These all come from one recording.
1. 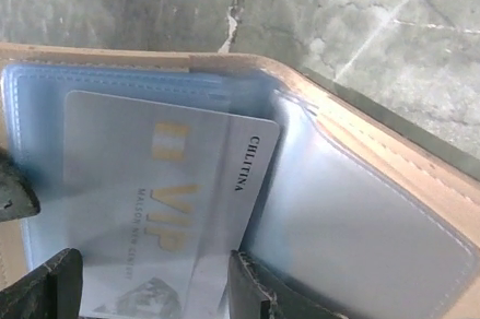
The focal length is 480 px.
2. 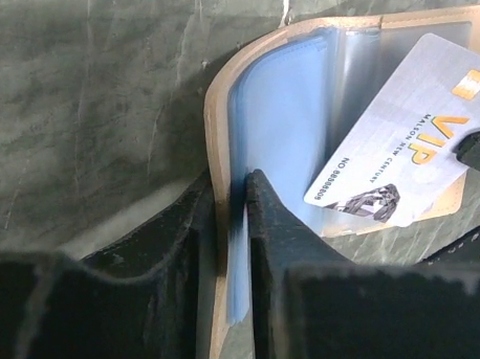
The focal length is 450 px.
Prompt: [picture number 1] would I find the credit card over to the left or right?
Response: left

